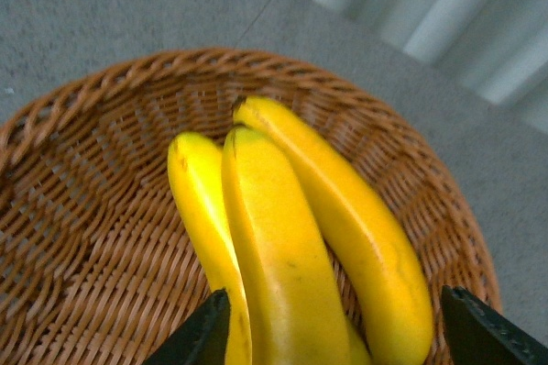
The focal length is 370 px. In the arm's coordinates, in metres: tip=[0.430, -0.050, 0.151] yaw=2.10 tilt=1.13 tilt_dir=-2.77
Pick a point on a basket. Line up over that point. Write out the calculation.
Basket: pixel (103, 274)
Going straight down, the gripper lands at: (285, 330)
Gap right in the picture ~ -0.075 m
Gap up in the picture ~ 0.042 m
Picture right, in the arm's axes = (cos(yaw), sin(yaw)) = (cos(2.10), sin(2.10)) = (-0.505, 0.863)
Picture up, in the arm's axes = (-sin(yaw), cos(yaw)) = (-0.863, -0.505)
Move = gap right * picture right + gap up * picture up = -0.075 * (-0.505, 0.863) + 0.042 * (-0.863, -0.505) = (0.002, -0.086) m
Target = tip + move = (0.430, -0.050) + (0.002, -0.086) = (0.432, -0.136) m
Length of the move = sqrt(0.002**2 + (-0.086)**2) = 0.086 m
Lined up before the move (within 0.02 m)? 0.086 >= 0.02, so no
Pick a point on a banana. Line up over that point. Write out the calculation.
Banana: pixel (367, 239)
Going straight down, the gripper lands at: (285, 330)
Gap right in the picture ~ 0.060 m
Gap up in the picture ~ 0.067 m
Picture right, in the arm's axes = (cos(yaw), sin(yaw)) = (cos(2.10), sin(2.10)) = (-0.505, 0.863)
Picture up, in the arm's axes = (-sin(yaw), cos(yaw)) = (-0.863, -0.505)
Move = gap right * picture right + gap up * picture up = 0.060 * (-0.505, 0.863) + 0.067 * (-0.863, -0.505) = (-0.088, 0.018) m
Target = tip + move = (0.430, -0.050) + (-0.088, 0.018) = (0.342, -0.032) m
Length of the move = sqrt((-0.088)**2 + 0.018**2) = 0.090 m
Lined up before the move (within 0.02 m)? 0.090 >= 0.02, so no
